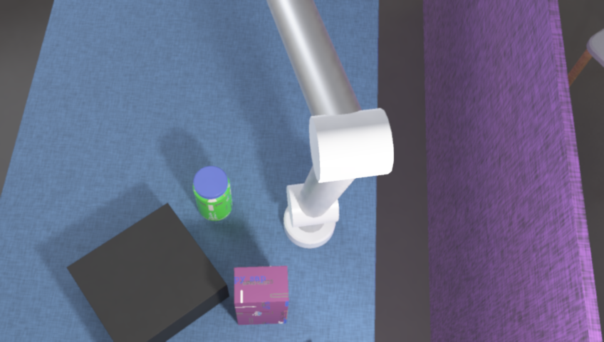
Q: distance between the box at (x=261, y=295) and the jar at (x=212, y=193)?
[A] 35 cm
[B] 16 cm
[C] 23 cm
C
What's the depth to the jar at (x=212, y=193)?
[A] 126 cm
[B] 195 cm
A
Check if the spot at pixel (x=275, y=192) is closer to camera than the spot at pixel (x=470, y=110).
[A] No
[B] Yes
B
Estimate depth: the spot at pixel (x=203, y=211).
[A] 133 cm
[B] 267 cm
A
